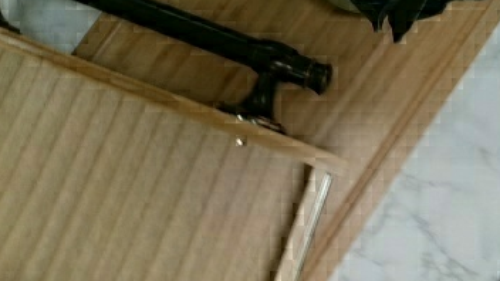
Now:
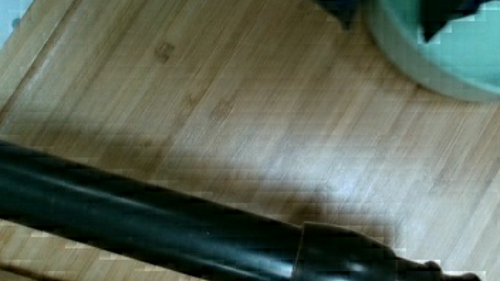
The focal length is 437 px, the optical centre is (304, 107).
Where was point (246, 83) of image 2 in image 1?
[249, 0]
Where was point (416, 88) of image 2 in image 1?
[335, 9]
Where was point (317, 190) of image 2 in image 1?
hidden
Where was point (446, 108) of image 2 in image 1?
[349, 20]
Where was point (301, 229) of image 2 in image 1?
[262, 40]
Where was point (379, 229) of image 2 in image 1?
hidden
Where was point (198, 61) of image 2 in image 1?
out of view
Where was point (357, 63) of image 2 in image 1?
out of view
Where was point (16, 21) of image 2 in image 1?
out of view
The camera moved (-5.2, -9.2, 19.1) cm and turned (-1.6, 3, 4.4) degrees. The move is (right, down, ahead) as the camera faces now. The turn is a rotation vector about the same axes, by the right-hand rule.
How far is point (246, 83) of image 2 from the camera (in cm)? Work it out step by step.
In image 1: (249, 0)
Lens distortion: small
Corrected for the turn = (249, 0) rotated by (1.6, -3, -4.4) degrees = (216, -8)
Shift in y = -8 - 83 = -91 px
Pixels from centre = -8 - 107 = -115 px
Depth = (focal length · move down - pixels from centre · move ahead) / shift = (437 · (-9.2) - (-115) · 19.1) / (-91) = (-4020.4 - (-2196.5)) / (-91) = -1823.9 / (-91) = 20.0 cm
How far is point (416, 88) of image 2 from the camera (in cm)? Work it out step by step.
In image 1: (335, 9)
Lens distortion: small
Corrected for the turn = (335, 9) rotated by (1.6, -3, -4.4) degrees = (304, -5)
Shift in x = 304 - 416 = -112 px
Pixels from centre = 304 - 304 = 0 px
Depth = (focal length · move right - pixels from centre · move ahead) / shift = (437 · (-5.2) - 0 · 19.1) / (-112) = (-2272.4 - 0) / (-112) = -2272.4 / (-112) = 20.3 cm
